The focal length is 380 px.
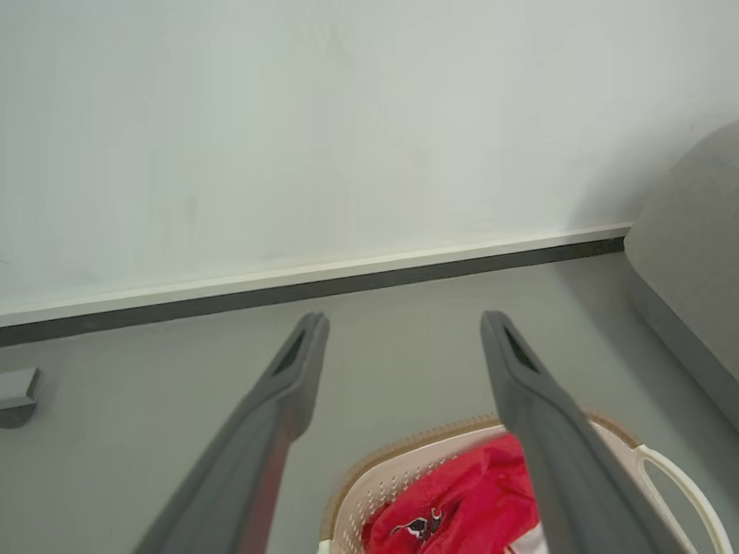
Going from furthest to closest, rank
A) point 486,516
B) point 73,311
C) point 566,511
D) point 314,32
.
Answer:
point 73,311, point 314,32, point 486,516, point 566,511

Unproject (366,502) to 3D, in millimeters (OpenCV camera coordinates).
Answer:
(-3, 204, 328)

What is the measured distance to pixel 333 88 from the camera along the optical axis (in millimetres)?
439

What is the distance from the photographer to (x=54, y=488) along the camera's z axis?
17.26 inches

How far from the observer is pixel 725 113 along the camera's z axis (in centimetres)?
55.7

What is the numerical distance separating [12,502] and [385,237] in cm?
57.8

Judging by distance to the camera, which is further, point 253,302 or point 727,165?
point 253,302

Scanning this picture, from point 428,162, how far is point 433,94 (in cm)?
9.1

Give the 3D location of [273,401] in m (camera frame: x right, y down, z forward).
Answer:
(-0.019, 0.025, 0.075)

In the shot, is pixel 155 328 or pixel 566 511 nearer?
pixel 566 511

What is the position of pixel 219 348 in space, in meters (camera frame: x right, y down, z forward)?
(-0.229, 0.110, 0.581)

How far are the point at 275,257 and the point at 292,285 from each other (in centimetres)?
6.5

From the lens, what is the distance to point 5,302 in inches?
21.40

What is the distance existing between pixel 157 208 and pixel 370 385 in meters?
0.366

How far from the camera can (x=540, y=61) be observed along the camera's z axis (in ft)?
1.499

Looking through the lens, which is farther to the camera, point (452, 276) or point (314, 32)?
point (452, 276)

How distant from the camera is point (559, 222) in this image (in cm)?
65.9

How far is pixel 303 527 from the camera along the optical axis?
406 mm

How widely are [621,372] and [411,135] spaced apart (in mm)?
471

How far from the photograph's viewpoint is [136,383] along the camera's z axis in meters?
0.539

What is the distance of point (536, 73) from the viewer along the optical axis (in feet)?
1.529

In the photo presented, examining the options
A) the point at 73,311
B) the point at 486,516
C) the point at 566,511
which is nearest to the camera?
the point at 566,511

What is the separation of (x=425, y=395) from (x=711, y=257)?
40.1 cm
